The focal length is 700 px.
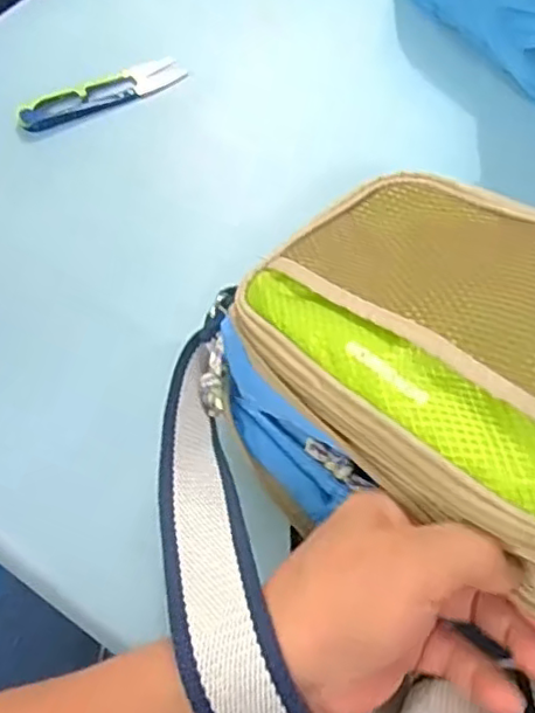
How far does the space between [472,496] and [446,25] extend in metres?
0.422

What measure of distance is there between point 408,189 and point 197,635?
23.5 cm

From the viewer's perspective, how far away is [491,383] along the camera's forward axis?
9.82 inches

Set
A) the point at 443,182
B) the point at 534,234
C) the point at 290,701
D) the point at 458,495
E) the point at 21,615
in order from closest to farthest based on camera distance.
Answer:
the point at 290,701, the point at 458,495, the point at 534,234, the point at 443,182, the point at 21,615

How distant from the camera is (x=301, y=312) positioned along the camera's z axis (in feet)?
0.987

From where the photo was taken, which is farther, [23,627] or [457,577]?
[23,627]

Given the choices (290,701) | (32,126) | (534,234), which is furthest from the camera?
(32,126)

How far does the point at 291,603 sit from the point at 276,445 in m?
0.113

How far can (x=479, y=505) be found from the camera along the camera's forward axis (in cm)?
24.3

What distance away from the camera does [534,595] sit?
25.1 cm

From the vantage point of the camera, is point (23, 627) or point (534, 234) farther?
point (23, 627)

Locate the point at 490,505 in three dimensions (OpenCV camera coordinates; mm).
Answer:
(76, 51, 242)

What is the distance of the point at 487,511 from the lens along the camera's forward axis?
0.242 meters

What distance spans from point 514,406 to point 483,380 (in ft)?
0.047

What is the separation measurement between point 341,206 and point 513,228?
0.085 meters

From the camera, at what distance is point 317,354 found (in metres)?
0.286

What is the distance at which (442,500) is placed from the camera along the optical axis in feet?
0.820

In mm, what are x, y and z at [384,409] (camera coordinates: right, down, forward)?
(44, 20, 264)

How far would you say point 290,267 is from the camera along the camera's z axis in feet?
1.058

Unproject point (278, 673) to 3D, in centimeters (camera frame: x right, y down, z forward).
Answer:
(0.4, 9.9, 22.3)

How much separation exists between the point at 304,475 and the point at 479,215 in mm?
151

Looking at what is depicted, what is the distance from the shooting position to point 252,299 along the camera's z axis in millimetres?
318

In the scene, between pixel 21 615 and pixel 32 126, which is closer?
pixel 32 126
